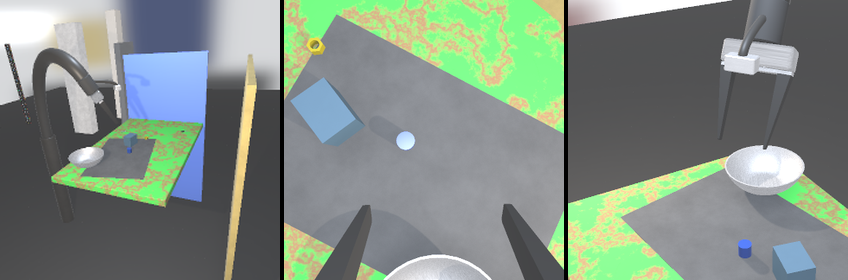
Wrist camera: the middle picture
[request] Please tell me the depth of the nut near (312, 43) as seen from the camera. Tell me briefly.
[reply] That's 12.8 inches.
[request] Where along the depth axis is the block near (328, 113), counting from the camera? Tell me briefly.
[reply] It's roughly 10.6 inches from the lens.
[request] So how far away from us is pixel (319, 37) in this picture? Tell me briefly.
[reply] The depth is 13.0 inches.
